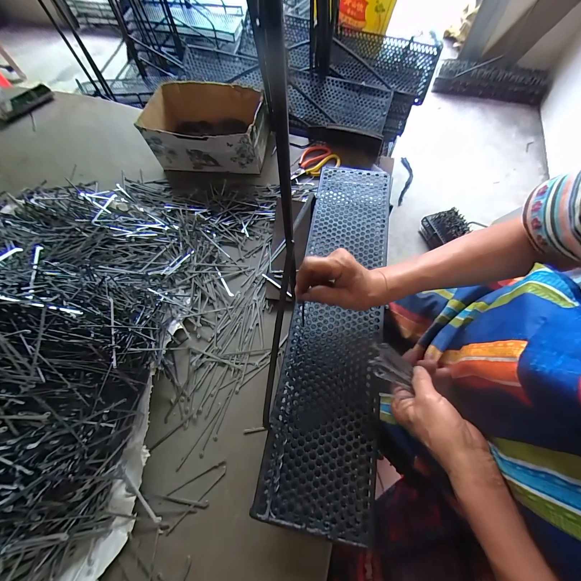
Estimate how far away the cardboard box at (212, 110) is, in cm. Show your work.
Edges: (134, 126), (268, 126)
Actual size ≈ 34.3 cm
Size in the image = 268 − 134 = 134 px
Focal length ≈ 260 px
Depth = focal length × actual size ÷ size in the image = 260 × 34.3 ÷ 134 = 66.6 cm
